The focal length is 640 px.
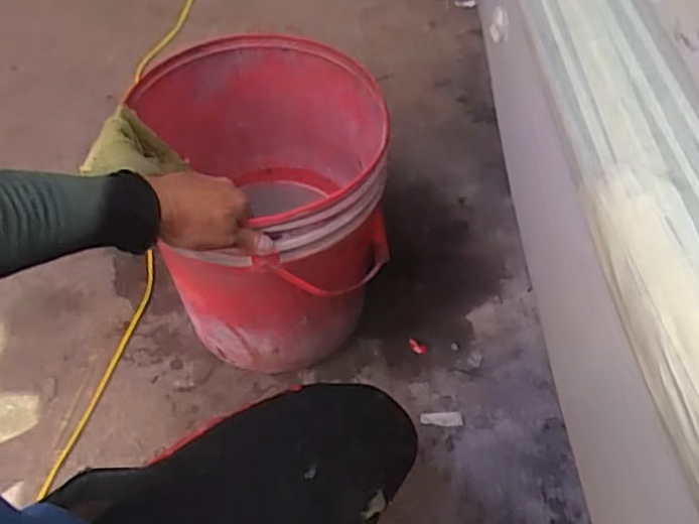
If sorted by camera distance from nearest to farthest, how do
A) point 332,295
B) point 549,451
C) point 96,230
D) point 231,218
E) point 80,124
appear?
point 96,230
point 231,218
point 332,295
point 549,451
point 80,124

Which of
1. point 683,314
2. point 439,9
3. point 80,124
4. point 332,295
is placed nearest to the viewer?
point 683,314

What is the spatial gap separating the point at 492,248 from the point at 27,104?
1.018m

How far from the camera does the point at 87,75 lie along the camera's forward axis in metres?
1.380

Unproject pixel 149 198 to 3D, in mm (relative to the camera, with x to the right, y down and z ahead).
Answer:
(-172, -55, 550)

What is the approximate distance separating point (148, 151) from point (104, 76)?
2.311ft

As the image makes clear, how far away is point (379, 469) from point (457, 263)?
1.846ft

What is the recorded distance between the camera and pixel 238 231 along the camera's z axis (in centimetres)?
60.9

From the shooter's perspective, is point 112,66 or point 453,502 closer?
point 453,502

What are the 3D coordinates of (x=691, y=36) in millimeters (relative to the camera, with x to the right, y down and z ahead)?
(178, -117, 334)

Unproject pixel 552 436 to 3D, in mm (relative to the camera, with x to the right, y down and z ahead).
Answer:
(283, 244, 896)

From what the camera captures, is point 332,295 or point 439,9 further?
point 439,9

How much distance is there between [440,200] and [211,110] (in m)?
0.474

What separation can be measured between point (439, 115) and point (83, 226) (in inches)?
39.11

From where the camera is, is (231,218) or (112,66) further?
(112,66)

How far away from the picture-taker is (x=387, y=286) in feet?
3.408

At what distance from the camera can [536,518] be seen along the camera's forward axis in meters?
0.817

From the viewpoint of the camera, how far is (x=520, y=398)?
3.041 ft

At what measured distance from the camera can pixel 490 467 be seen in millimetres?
858

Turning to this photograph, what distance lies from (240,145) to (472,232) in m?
0.436

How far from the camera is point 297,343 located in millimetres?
877

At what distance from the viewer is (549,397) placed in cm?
93.8

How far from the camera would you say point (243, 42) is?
2.691 ft
